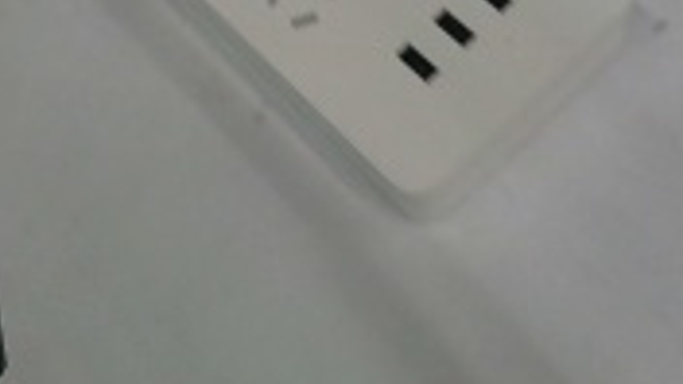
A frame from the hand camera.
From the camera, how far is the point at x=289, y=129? 0.267 m
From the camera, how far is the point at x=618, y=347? 0.231 m
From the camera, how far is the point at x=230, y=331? 0.251 m
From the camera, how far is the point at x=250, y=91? 0.273 m
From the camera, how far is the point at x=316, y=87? 0.238 m
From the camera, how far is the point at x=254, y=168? 0.265 m
